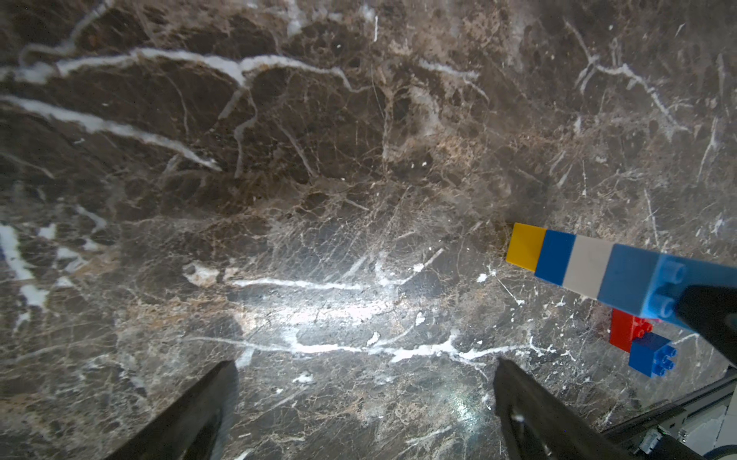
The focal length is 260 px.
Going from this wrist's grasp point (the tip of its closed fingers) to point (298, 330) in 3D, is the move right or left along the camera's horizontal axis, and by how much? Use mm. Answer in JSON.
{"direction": "left", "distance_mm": 43}

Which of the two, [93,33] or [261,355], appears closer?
[93,33]

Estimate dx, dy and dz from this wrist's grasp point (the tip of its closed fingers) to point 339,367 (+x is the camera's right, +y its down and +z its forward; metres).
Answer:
(-0.018, 0.041, 0.088)

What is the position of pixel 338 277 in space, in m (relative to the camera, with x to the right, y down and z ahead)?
(-0.017, 0.029, 0.170)

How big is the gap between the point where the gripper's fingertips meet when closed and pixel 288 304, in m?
0.08

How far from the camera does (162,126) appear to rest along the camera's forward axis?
4.88 inches

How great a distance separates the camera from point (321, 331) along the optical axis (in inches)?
6.82

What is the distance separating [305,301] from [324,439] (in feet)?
0.35

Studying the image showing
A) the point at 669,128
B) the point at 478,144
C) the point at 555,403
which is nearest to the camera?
the point at 555,403

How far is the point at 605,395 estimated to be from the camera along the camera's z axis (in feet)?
1.07

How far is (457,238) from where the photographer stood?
0.650 ft

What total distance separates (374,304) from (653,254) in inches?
6.00

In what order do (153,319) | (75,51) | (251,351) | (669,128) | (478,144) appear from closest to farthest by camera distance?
(75,51), (153,319), (251,351), (478,144), (669,128)

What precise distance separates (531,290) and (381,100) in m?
0.21

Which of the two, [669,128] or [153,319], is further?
[669,128]

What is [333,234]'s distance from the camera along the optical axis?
16.4cm

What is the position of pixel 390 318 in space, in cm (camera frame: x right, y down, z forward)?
(1.9, 6.1, 19.1)

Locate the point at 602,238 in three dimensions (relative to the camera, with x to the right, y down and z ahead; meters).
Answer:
(0.242, 0.007, 0.262)

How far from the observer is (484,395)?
0.801ft

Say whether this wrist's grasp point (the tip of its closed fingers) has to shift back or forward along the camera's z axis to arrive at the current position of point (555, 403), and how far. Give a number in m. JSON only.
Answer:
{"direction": "back", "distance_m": 0.022}

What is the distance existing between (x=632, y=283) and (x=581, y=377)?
243mm

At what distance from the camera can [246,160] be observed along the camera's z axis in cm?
13.9

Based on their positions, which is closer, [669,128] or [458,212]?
[458,212]

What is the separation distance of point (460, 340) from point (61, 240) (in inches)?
10.16

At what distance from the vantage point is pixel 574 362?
0.942ft

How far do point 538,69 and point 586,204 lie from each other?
0.425ft

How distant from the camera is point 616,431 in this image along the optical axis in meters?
0.35
